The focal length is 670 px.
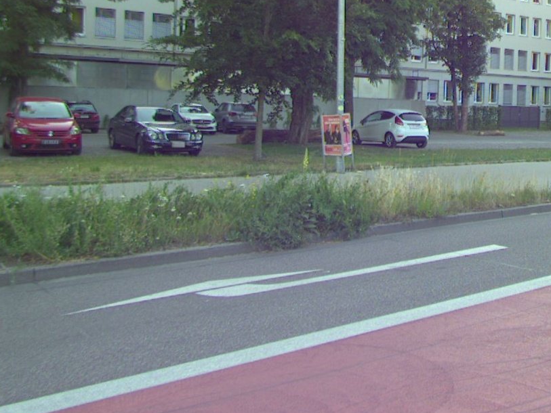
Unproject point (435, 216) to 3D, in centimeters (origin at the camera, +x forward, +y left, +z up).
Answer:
(957, -231, -15)

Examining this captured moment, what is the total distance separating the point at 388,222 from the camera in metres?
9.11

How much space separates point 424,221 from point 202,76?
9.02 meters

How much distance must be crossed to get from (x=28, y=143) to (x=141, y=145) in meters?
2.88

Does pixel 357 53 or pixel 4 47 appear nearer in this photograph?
pixel 357 53

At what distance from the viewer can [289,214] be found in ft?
27.4

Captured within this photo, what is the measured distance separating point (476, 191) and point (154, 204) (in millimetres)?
5351

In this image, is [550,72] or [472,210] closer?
[472,210]

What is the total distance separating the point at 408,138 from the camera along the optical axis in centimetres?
2472

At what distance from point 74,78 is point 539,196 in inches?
1151

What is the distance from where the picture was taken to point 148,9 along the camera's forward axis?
45.7m

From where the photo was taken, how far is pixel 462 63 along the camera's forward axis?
4164 cm

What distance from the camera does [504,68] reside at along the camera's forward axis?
59368 mm

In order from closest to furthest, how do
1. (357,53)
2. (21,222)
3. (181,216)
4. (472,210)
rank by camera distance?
(21,222) < (181,216) < (472,210) < (357,53)

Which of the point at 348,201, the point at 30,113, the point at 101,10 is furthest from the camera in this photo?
the point at 101,10

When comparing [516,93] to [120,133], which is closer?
[120,133]

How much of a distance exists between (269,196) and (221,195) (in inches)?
34.2

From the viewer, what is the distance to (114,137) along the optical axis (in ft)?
74.0

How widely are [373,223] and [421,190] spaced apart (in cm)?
147

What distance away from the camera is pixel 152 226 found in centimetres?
808

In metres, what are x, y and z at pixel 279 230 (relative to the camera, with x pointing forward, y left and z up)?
(8.14, -0.07, -0.27)

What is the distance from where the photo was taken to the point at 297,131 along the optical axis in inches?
1001

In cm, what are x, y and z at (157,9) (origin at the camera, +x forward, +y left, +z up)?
(4597, 785, 1275)
